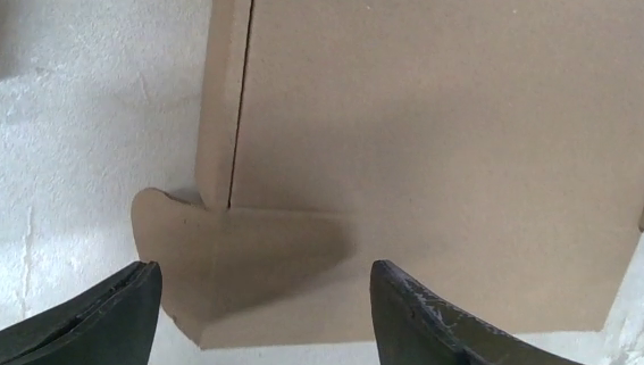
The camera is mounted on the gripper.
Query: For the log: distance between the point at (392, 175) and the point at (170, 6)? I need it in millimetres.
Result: 98
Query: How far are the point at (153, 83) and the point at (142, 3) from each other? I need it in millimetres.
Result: 28
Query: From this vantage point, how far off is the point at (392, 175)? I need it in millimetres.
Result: 159
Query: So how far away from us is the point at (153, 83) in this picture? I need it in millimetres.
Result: 175
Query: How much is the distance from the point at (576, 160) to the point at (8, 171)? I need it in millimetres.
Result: 206
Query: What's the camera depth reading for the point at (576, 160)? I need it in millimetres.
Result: 186
